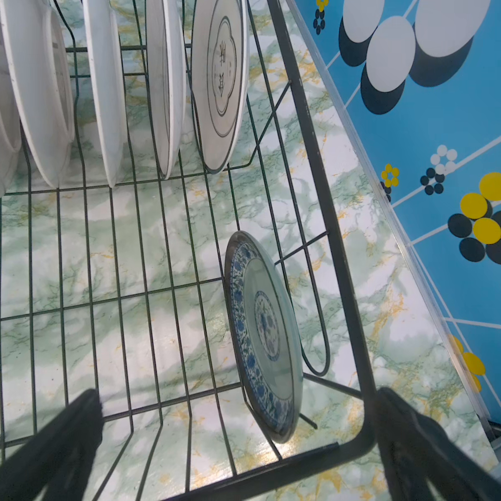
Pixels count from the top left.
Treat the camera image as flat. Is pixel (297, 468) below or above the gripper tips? Below.
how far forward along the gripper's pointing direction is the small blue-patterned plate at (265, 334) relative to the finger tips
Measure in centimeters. 9.9 centimeters.
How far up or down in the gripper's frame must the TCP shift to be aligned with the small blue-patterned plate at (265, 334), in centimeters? 6.2 centimeters down.
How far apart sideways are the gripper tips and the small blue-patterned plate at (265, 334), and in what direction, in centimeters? 2.5 centimeters right.
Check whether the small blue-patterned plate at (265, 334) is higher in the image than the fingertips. Yes.
